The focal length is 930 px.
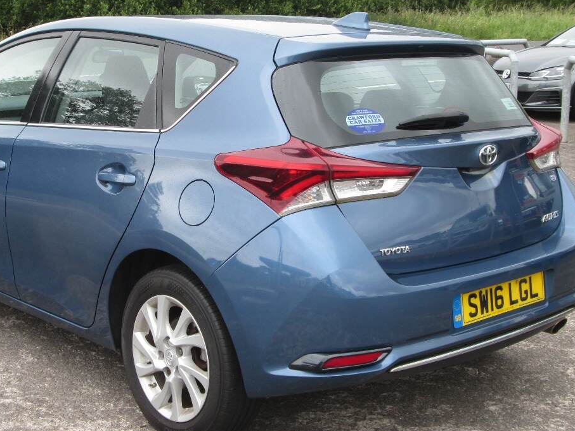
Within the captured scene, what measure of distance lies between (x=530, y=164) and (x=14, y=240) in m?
2.31

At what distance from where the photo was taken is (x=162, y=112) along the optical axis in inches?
146

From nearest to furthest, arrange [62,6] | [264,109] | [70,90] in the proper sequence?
[264,109] → [70,90] → [62,6]

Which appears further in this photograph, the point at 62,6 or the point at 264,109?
the point at 62,6

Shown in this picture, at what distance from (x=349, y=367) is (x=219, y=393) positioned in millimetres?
494

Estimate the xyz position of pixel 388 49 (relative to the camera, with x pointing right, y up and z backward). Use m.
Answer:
(0.39, 0.65, -3.64)

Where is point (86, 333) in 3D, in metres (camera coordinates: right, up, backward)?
(-0.88, -0.52, -4.02)

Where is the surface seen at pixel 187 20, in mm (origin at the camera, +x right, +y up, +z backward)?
(-435, 853, -4038)

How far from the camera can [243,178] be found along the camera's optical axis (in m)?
3.27

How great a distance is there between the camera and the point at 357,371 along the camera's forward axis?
3250 millimetres

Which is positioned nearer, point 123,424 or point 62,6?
point 123,424

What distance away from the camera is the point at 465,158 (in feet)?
11.3

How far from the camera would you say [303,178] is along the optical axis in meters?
3.18

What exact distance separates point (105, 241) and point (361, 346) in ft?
3.82

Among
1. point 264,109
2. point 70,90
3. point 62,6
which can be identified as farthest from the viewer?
point 62,6

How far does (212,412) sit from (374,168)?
108 cm

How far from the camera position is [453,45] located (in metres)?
3.88

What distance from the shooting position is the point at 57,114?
4169 millimetres

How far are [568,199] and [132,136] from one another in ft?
6.19

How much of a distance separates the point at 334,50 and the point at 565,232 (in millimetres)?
1265

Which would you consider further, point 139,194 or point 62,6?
point 62,6

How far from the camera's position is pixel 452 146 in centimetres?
343

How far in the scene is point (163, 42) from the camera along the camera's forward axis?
3.86 meters
